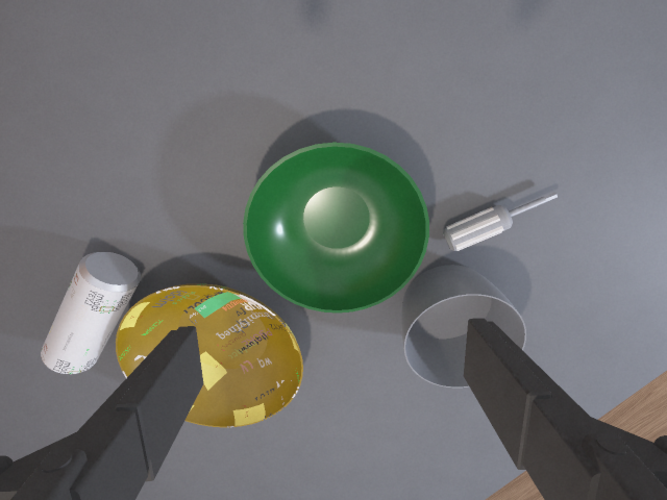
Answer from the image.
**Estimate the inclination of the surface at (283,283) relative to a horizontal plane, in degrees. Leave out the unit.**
68

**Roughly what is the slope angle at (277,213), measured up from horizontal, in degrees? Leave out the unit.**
38

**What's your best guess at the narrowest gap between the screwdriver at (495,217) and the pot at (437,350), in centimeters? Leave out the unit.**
2.0

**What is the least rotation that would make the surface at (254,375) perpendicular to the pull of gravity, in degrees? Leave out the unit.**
37

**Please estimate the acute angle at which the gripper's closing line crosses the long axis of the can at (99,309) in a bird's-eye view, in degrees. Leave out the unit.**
54

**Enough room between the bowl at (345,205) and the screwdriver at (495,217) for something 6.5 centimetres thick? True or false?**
False.

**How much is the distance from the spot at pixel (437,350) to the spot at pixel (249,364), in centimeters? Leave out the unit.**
21.5

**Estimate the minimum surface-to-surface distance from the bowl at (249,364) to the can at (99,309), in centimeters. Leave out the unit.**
1.1

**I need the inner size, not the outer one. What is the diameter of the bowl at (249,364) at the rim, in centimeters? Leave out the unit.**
18.5

